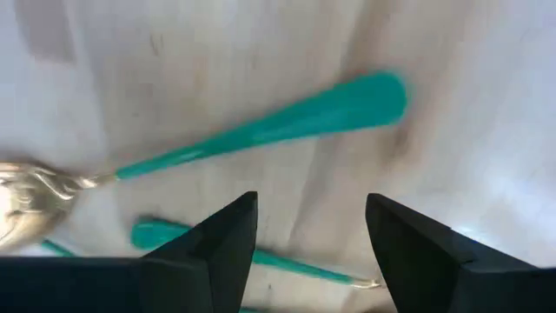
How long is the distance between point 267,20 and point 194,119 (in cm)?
4.2

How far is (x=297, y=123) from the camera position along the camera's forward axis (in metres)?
0.100

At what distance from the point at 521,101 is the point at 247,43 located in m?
0.097

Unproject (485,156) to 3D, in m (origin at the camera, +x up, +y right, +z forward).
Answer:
(0.001, 0.081, 0.111)

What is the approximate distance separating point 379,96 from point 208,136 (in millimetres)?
62

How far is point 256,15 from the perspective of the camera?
0.270ft

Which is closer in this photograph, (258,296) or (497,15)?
(497,15)

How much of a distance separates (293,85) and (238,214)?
45 mm

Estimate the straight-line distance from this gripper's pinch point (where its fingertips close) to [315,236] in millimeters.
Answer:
31

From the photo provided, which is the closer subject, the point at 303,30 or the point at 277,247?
the point at 303,30

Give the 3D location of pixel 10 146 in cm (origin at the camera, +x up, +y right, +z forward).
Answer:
(0.5, -10.2, 10.5)

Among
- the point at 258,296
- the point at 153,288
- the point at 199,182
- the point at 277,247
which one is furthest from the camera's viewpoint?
the point at 258,296

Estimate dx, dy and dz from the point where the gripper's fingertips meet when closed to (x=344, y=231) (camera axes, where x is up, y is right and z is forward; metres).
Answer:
(-0.015, 0.020, 0.023)

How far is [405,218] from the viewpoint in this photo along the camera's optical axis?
8.0 cm

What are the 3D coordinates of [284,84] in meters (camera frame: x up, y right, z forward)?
(0.025, 0.001, 0.094)

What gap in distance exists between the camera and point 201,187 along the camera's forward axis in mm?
117

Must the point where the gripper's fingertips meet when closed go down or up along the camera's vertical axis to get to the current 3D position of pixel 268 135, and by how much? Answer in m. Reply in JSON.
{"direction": "up", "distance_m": 0.028}

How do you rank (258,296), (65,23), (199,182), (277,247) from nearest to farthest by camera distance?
(65,23) → (199,182) → (277,247) → (258,296)

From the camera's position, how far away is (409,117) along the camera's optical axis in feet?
0.331

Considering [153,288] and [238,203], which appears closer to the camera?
[153,288]

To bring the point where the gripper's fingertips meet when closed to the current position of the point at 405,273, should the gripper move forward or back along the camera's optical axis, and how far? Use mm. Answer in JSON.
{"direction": "back", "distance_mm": 38}

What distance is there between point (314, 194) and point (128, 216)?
0.083 meters

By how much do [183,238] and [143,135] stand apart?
53mm

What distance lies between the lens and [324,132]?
102 mm

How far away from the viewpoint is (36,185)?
105mm

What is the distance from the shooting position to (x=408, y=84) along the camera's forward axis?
0.309 ft

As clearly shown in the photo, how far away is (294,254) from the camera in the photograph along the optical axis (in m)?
0.142
